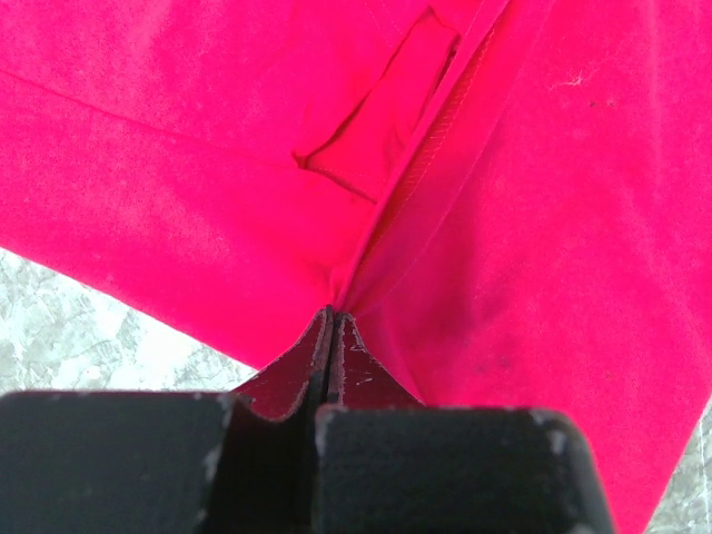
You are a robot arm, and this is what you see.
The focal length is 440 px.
How far away does point (501, 39) sit from the point where this was shot?

17.7 cm.

distance point (30, 456) and point (147, 170)

18.9 cm.

Which is nearer in depth, point (30, 456) or point (250, 372)?

Point (30, 456).

is point (292, 391) nearer to camera compared to point (147, 170)
Write 1 for yes and 0 for no.

1

Need depth of point (406, 112) from the camera.

19.5 cm.

